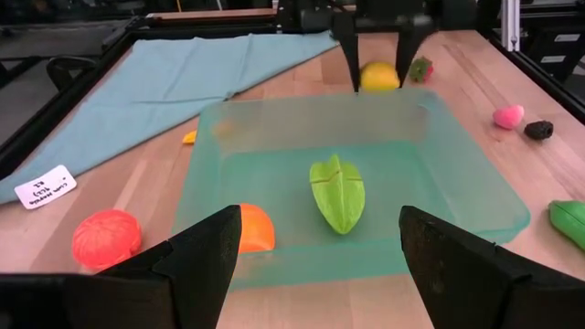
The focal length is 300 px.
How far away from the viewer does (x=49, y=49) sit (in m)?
2.654

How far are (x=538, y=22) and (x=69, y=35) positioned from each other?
3706 mm

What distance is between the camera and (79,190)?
1.061 ft

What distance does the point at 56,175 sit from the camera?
1.086 feet

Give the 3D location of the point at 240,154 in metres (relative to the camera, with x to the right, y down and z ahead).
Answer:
(-0.065, -0.015, 0.357)

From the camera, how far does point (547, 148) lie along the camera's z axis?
0.348m

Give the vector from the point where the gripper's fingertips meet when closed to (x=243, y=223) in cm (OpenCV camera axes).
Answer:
(-5.0, 2.4, 11.9)

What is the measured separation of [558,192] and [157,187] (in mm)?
421

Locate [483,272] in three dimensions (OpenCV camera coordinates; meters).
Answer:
(0.042, 0.023, 0.065)

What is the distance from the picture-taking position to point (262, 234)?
0.754 feet

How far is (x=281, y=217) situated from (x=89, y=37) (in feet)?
11.422

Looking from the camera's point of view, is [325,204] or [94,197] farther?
[94,197]

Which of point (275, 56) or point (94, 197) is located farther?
point (275, 56)

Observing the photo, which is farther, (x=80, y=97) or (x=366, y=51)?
(x=366, y=51)

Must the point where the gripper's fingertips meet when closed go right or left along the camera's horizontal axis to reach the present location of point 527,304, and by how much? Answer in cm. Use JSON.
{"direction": "right", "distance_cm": 3.3}

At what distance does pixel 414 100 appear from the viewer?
33.0cm

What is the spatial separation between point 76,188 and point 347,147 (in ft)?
1.023

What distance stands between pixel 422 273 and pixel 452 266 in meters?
0.016

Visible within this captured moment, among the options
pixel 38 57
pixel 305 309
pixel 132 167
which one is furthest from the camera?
pixel 38 57

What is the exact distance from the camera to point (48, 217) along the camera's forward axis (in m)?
0.296

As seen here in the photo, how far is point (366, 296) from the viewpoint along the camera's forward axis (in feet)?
0.769

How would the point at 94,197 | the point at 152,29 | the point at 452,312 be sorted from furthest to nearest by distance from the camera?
the point at 152,29 → the point at 94,197 → the point at 452,312

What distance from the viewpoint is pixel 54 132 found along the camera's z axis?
1.309 ft

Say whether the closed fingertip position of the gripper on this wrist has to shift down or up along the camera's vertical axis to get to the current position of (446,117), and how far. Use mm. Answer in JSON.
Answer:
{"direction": "up", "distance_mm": 70}

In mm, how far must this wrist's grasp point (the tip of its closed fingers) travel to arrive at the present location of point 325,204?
155

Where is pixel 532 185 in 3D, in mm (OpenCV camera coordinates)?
(249, 18, 308)

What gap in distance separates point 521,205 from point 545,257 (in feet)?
0.266
